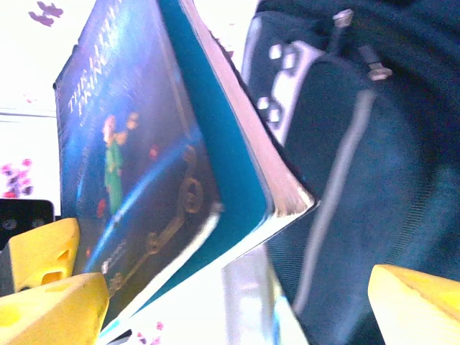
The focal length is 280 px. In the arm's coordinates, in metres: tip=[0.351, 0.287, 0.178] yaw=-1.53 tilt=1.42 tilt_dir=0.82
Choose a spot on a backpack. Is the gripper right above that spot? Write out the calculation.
Backpack: at (381, 144)
Spot straight below the gripper: (237, 282)
Gap right in the image ≈ -0.021 m, after correcting for the viewing angle (in raw pixels, the point is right of the landing spot)
Gap up in the image ≈ 0.068 m
Image right, in the arm's axes = (cos(yaw), sin(yaw)) = (cos(-1.53), sin(-1.53)) = (0.041, -0.999)
Image up, in the arm's axes = (-sin(yaw), cos(yaw)) = (0.999, 0.041)
Move = gap right · image right + gap up · image up = -0.021 · (0.041, -0.999) + 0.068 · (0.999, 0.041) = (0.067, 0.024) m
Target = tip + move = (0.351, 0.287) + (0.067, 0.024) = (0.418, 0.311) m
Distance to move = √(0.067² + 0.024²) = 0.071 m
Lined up (within 0.02 m)? 0.071 ≥ 0.02, so no
